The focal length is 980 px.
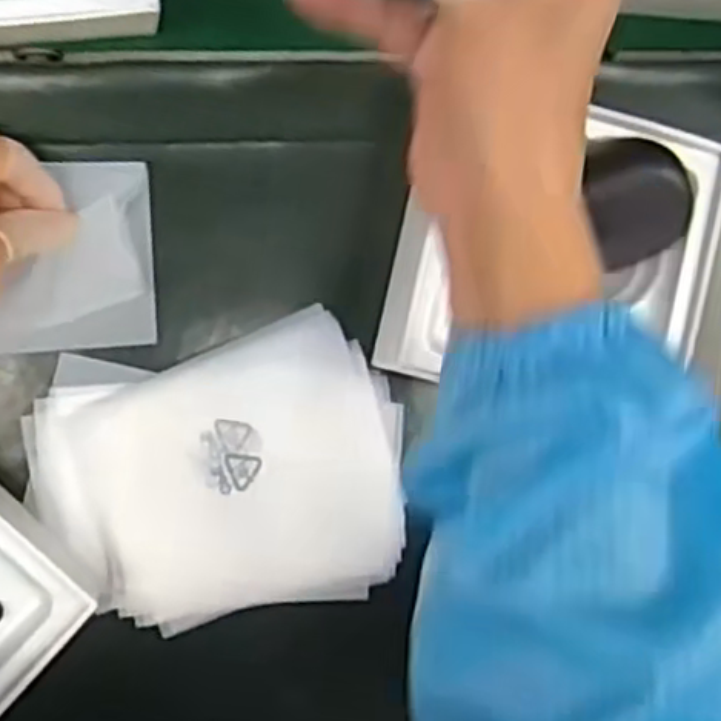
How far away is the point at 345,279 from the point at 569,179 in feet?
0.59

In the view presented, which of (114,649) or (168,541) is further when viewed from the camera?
(114,649)

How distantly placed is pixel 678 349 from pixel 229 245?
8.37 inches

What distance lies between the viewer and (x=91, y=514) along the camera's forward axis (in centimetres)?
44.4

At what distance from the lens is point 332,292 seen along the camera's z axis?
18.77 inches

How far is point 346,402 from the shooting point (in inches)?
18.64

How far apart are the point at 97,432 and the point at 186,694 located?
0.703 feet

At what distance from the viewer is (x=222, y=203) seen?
0.46m

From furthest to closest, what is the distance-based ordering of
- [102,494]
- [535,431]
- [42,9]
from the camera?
[102,494] > [42,9] > [535,431]

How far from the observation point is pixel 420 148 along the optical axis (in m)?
0.34

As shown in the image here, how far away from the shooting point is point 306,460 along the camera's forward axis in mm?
469

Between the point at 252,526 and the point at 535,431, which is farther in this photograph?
the point at 252,526

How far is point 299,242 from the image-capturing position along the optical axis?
47.1cm

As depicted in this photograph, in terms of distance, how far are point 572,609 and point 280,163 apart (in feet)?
0.81

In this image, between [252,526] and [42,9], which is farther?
[252,526]

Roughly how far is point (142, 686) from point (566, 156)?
0.41 m

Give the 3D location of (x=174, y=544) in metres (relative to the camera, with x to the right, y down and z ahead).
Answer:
(-0.087, 0.086, 0.455)

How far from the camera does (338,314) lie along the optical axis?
1.564ft

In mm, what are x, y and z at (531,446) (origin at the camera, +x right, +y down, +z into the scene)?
(52, 26, 314)

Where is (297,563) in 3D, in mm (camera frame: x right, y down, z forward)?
(-31, 96, 472)

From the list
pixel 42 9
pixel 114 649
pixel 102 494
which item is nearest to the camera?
pixel 42 9

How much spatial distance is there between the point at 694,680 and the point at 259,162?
282 millimetres

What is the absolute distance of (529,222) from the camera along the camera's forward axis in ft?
1.02
